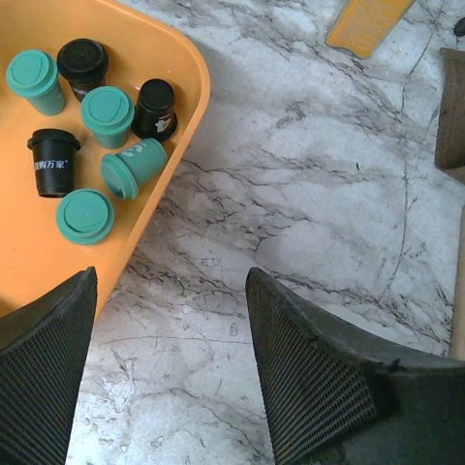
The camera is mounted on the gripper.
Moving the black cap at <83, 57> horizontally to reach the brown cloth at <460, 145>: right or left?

right

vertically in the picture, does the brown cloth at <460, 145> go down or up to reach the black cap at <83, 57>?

up

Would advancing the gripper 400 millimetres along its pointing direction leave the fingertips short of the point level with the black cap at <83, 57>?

No.

